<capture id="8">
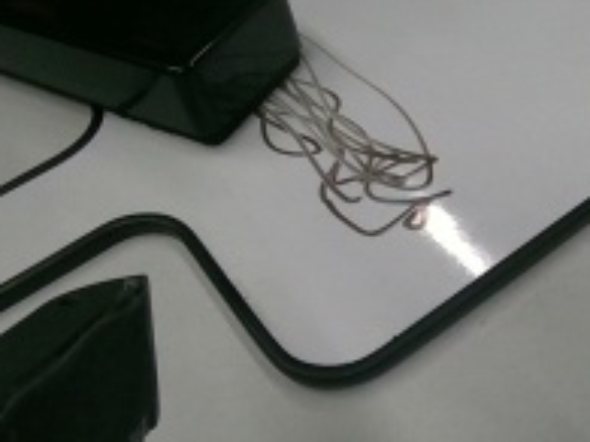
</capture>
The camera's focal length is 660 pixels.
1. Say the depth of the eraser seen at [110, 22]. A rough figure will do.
20 cm from the camera.
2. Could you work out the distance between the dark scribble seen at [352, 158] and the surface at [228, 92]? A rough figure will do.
Roughly 4 cm in a straight line.
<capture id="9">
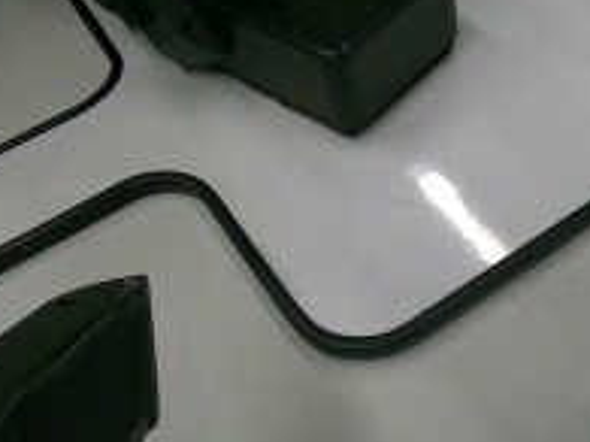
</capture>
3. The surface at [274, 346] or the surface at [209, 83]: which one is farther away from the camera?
The surface at [209, 83] sits farther back.
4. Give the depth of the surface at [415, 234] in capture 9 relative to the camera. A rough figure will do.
It's roughly 15 cm from the lens.
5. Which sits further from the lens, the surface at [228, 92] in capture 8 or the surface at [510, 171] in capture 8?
The surface at [228, 92] in capture 8 is the more distant one.
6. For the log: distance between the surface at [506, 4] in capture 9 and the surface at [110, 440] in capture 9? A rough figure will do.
Roughly 18 cm.
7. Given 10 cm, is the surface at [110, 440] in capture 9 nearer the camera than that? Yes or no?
Yes.
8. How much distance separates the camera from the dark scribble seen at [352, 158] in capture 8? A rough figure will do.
Close to 19 cm.
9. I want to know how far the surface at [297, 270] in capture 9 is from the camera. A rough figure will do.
16 cm from the camera.
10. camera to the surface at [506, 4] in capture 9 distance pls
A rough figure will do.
I'd estimate 20 cm.
